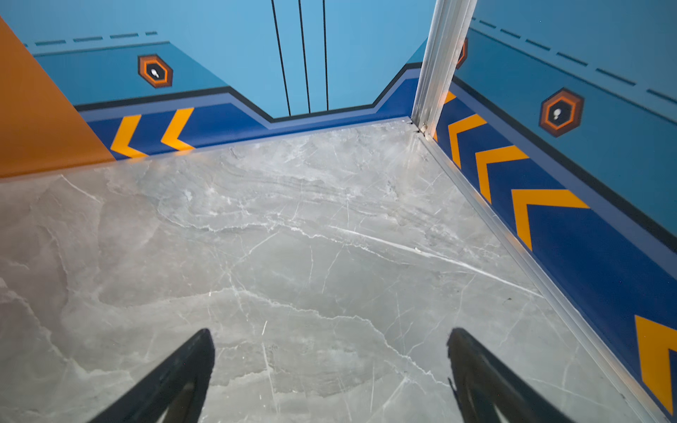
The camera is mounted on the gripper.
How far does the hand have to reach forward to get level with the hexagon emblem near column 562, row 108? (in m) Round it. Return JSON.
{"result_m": 0.21}

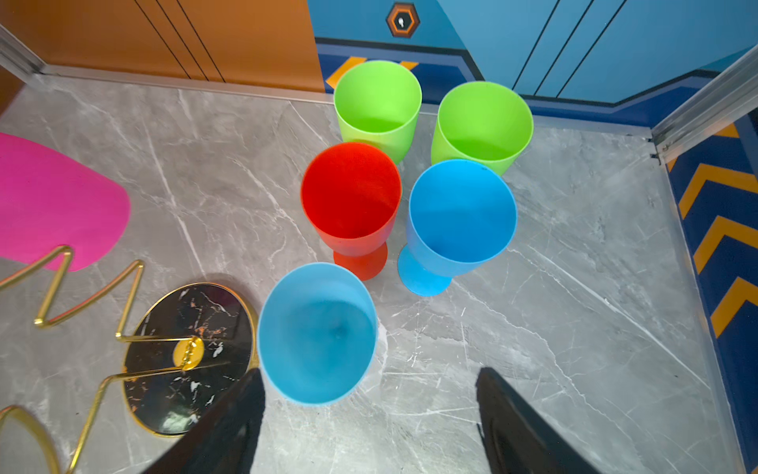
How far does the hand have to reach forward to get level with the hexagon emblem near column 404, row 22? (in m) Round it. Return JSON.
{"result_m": 0.39}

